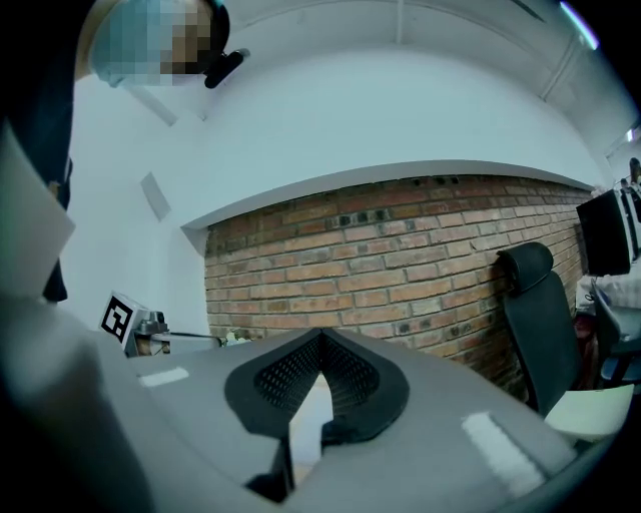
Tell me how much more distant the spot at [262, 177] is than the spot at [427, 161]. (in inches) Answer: About 3.8 inches.
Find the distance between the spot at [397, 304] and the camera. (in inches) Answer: About 18.7 inches.
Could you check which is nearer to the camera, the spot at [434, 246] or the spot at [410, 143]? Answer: The spot at [410, 143].
